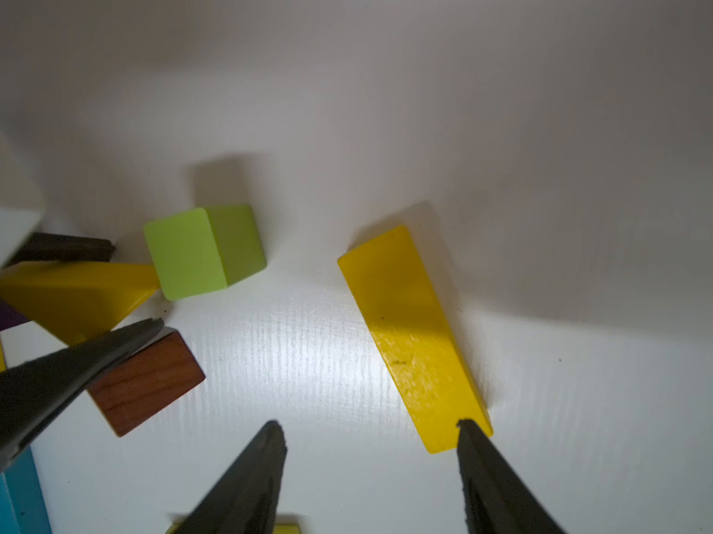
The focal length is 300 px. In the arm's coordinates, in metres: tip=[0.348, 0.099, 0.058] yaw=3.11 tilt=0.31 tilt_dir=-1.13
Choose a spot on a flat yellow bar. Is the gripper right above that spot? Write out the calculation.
Flat yellow bar: at (413, 339)
Going straight down, the gripper lands at: (382, 358)
Gap right in the picture ≈ 0.014 m
Gap up in the picture ≈ 0.017 m
Picture right, in the arm's axes = (cos(yaw), sin(yaw)) = (cos(3.11), sin(3.11)) = (-1.000, 0.032)
Picture up, in the arm's axes = (-sin(yaw), cos(yaw)) = (-0.032, -1.000)
Move = gap right * picture right + gap up * picture up = 0.014 * (-1.000, 0.032) + 0.017 * (-0.032, -1.000) = (-0.015, -0.017) m
New position = tip + move = (0.348, 0.099) + (-0.015, -0.017) = (0.333, 0.082) m
Length of the move = sqrt((-0.015)^2 + (-0.017)^2) = 0.023 m
Lined up (within 0.02 m)? 0.023 >= 0.02, so no
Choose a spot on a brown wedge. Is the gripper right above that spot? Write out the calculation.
Brown wedge: at (148, 381)
Going straight down, the gripper lands at: (382, 358)
Gap right in the picture ≈ -0.115 m
Gap up in the picture ≈ -0.014 m
Picture right, in the arm's axes = (cos(yaw), sin(yaw)) = (cos(3.11), sin(3.11)) = (-1.000, 0.032)
Picture up, in the arm's axes = (-sin(yaw), cos(yaw)) = (-0.032, -1.000)
Move = gap right * picture right + gap up * picture up = -0.115 * (-1.000, 0.032) + (-0.014) * (-0.032, -1.000) = (0.115, 0.010) m
New position = tip + move = (0.348, 0.099) + (0.115, 0.010) = (0.463, 0.109) m
Length of the move = sqrt(0.115^2 + 0.010^2) = 0.115 m
Lined up (within 0.02 m)? 0.115 >= 0.02, so no
